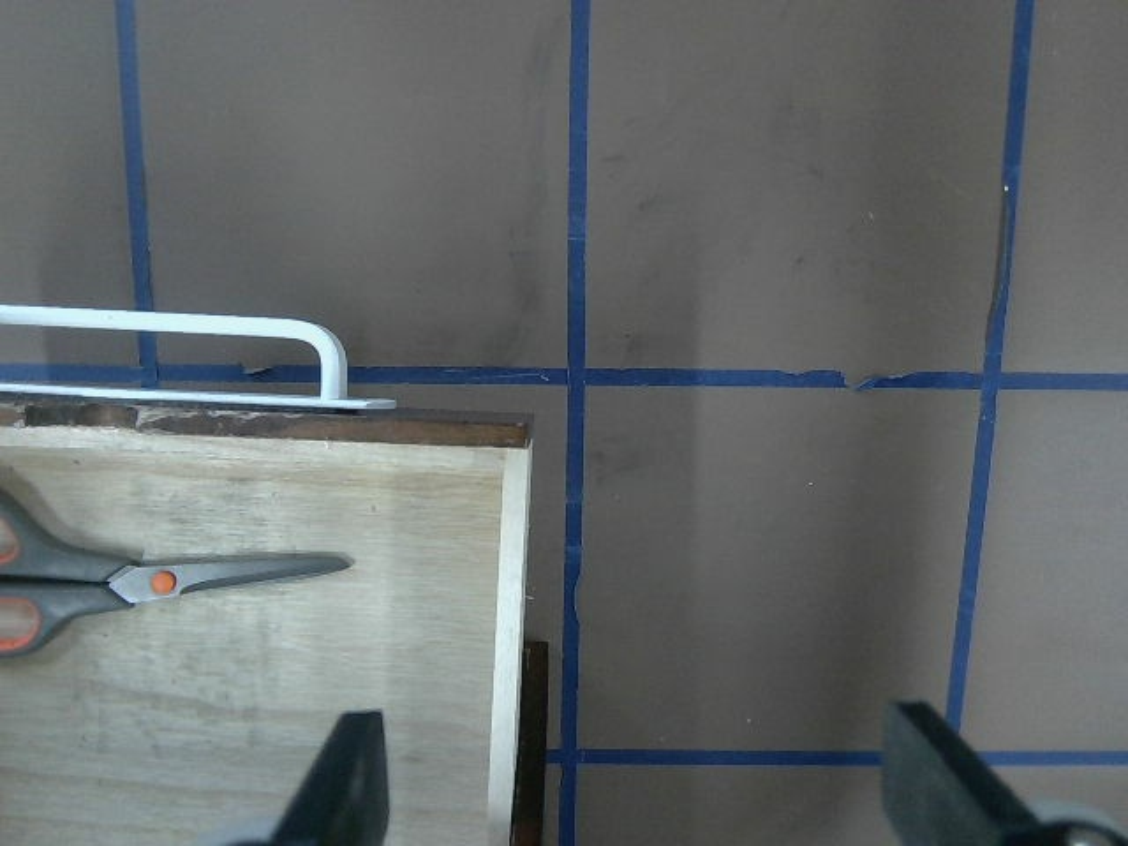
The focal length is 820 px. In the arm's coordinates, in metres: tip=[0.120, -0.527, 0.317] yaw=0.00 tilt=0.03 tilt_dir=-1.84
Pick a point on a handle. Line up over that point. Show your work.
Handle: at (18, 316)
Spot straight below the gripper: (594, 454)
Error right in the picture ≈ -0.230 m
Error up in the picture ≈ 0.083 m
Picture right, in the arm's axes = (cos(yaw), sin(yaw)) = (cos(0.00), sin(0.00)) = (1.000, 0.000)
Picture up, in the arm's axes = (-sin(yaw), cos(yaw)) = (0.000, 1.000)
Move = error right × picture right + error up × picture up = -0.230 × (1.000, 0.000) + 0.083 × (0.000, 1.000) = (-0.230, 0.083) m
Target = tip + move = (0.120, -0.527) + (-0.230, 0.083) = (-0.110, -0.444) m
Length of the move = √((-0.230)² + 0.083²) = 0.245 m
Lined up before the move (within 0.02 m)? 0.245 ≥ 0.02, so no
